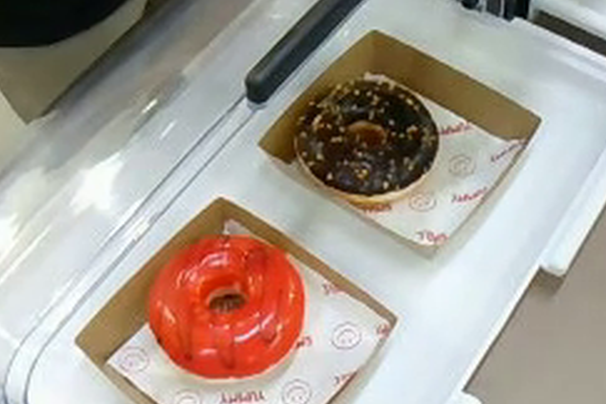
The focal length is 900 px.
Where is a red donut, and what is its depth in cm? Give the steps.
Pixel: (228, 298)
Edges: (148, 306), (303, 306)
Span in the image = 303 - 148 = 155 px
True span ≈ 9.0 cm
Distance = focal length · true span / span in the image = 900 · 9.0 / 155 = 52.3 cm
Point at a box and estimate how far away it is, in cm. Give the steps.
Pixel: (377, 53)
Edges: (310, 87), (495, 190)
Span in the image = √((495 - 310)² + (190 - 87)²) = 212 px
True span ≈ 14.3 cm
Distance = focal length · true span / span in the image = 900 · 14.3 / 212 = 60.7 cm
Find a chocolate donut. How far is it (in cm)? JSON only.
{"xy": [367, 135], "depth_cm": 58.6}
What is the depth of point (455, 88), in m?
0.619
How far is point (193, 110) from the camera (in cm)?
38.7
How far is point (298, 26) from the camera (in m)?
0.403
